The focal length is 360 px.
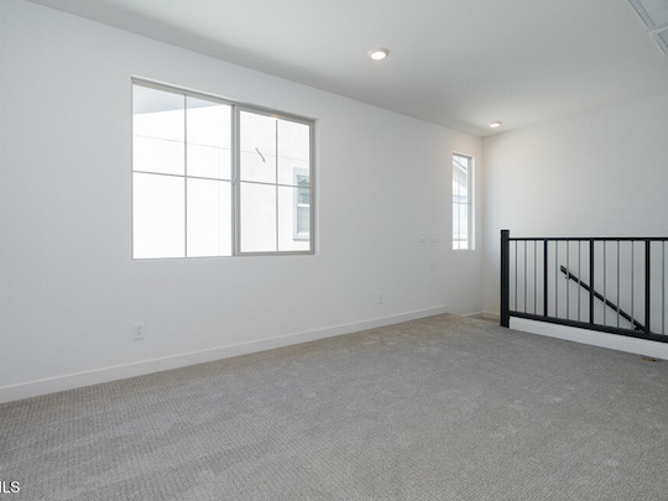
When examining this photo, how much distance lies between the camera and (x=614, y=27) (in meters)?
2.84

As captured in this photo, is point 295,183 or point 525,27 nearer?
point 525,27

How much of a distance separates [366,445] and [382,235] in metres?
3.00

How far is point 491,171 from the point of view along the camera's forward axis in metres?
5.88

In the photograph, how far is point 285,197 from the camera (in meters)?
3.79

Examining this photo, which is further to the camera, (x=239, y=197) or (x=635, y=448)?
(x=239, y=197)

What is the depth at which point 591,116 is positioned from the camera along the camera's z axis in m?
4.76

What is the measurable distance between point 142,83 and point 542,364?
4.05 metres

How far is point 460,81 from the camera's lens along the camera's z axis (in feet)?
12.5

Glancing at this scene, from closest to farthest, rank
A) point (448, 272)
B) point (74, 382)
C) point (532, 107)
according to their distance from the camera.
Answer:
point (74, 382), point (532, 107), point (448, 272)

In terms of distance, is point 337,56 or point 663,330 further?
point 663,330

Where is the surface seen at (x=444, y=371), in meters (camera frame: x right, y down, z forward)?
(0.88, 0.97, 2.95)

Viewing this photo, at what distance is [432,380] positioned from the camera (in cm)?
276

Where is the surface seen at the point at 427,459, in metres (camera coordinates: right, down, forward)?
(0.44, 0.99, 1.76)

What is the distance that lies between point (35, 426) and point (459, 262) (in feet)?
17.0

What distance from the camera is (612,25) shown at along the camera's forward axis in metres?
2.81

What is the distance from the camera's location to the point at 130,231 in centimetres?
279

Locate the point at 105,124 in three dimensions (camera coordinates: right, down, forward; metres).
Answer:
(-1.73, -0.95, 2.69)

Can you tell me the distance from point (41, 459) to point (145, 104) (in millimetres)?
2538

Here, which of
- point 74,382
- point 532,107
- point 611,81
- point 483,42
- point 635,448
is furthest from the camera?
point 532,107

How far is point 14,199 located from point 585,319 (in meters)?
6.34

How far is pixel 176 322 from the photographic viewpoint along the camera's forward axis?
302 cm

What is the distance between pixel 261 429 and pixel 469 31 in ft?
10.5
